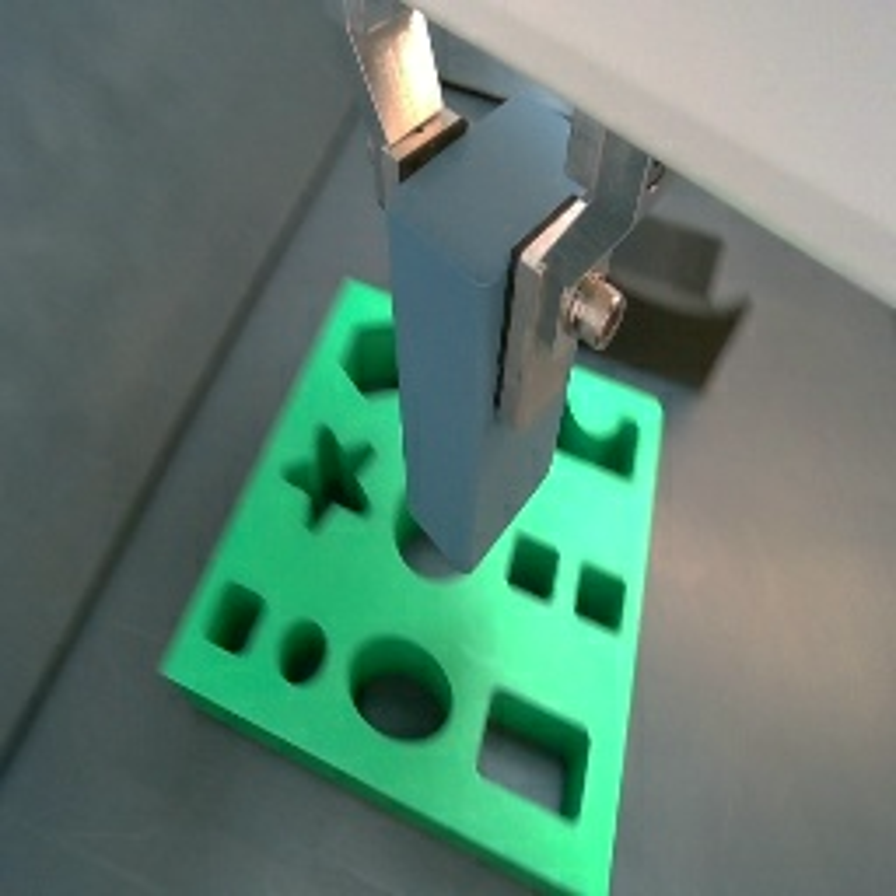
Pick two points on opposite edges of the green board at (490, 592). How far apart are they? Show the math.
True size: about 23.0 cm
Edge pixels: (249, 478), (635, 662)
Apparent size = sqrt((635 - 249)^2 + (662 - 478)^2) = 428 px
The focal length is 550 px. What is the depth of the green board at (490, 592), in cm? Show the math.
Depth = focal length * true size / apparent size = 550 * 23.0 / 428 = 29.6 cm
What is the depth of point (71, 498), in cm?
32.7
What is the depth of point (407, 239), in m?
0.124
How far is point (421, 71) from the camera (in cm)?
12.5
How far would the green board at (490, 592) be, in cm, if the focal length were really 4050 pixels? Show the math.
Depth = focal length * true size / apparent size = 4050 * 23.0 / 428 = 217.6 cm
